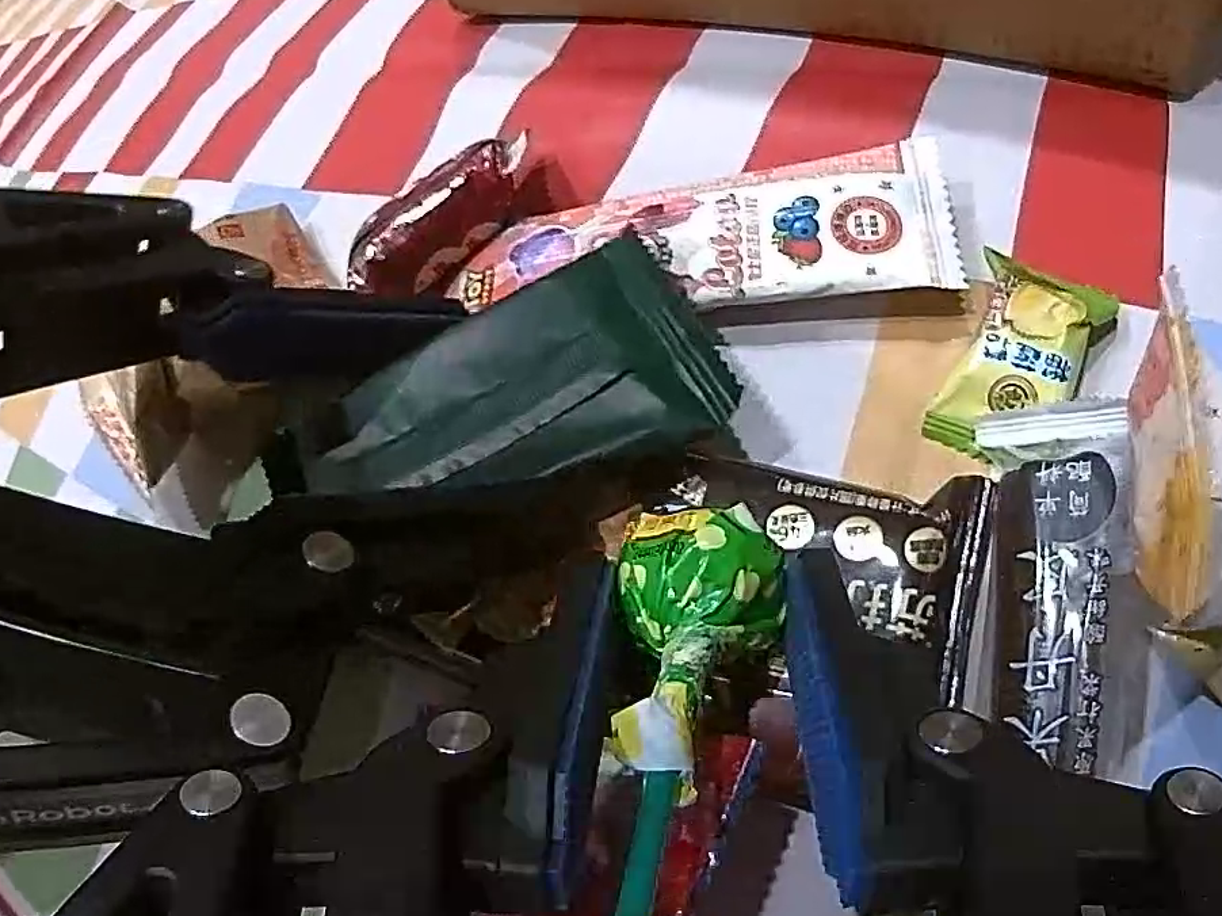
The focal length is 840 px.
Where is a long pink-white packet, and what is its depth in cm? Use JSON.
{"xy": [797, 228], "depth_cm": 16.9}
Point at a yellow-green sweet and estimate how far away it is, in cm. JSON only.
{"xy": [1027, 350], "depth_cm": 14.8}
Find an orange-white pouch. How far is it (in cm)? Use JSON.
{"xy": [1203, 485], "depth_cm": 9.4}
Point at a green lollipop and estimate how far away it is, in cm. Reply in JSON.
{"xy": [694, 595], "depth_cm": 10.9}
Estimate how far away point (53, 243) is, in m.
0.117
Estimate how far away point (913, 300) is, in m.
0.174
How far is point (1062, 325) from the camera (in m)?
0.148
